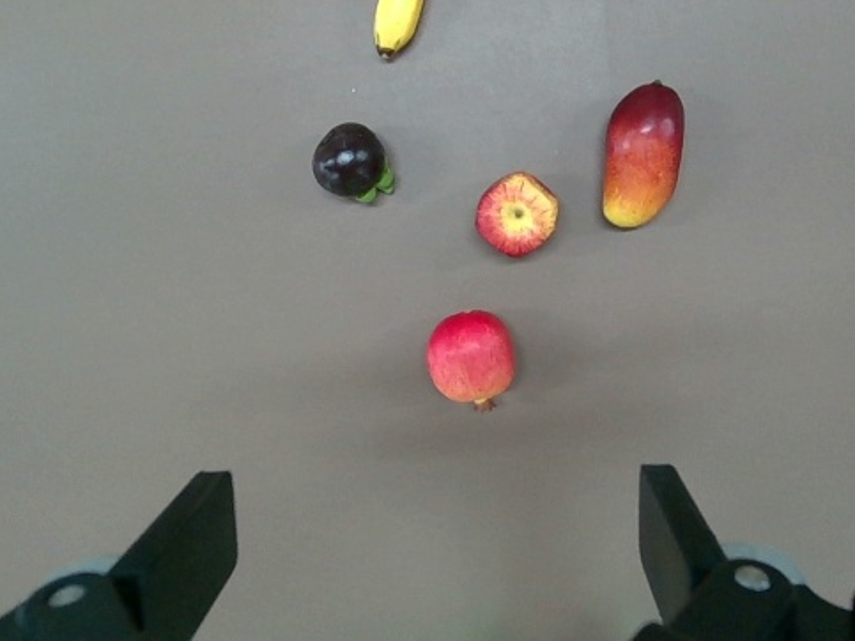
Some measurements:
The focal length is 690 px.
Prompt: Is nudging the small dark purple fruit at pixel [347, 162] to the right in the camera frame the way to close the gap between it and the gripper?
Response: Yes.

Prompt: Someone who gets it right says the small dark purple fruit at pixel [347, 162] is on which side of the gripper in the camera view, left or right?
Response: Left.

